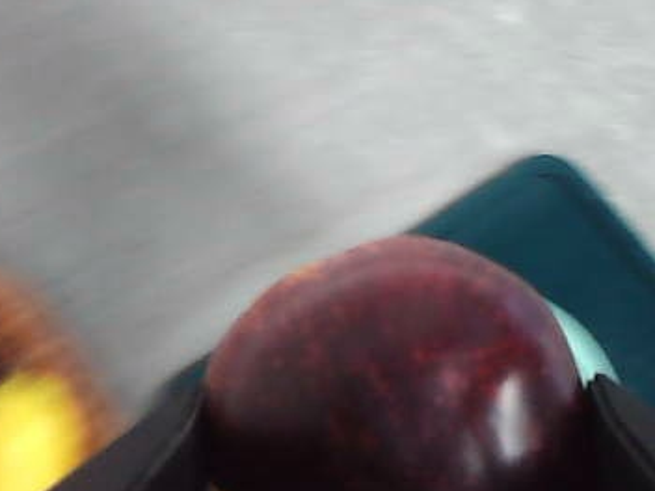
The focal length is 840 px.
Which is nearer to us in this shot, the spot at (628, 179) or the glossy plum at pixel (402, 437)?
=> The glossy plum at pixel (402, 437).
How far is the spot at (495, 30) from where the picture was taken? No need to be exact.
=> Approximately 0.51 m.
Please tell me the depth of the spot at (231, 56) as seen from the camera. No need to be exact.
=> Approximately 0.49 m.
What is the depth value of the spot at (635, 285)? No need to be exact.
=> Approximately 0.45 m.
Compute the depth of the spot at (64, 105) in camera coordinates. No need to be exact.
=> Approximately 0.48 m.
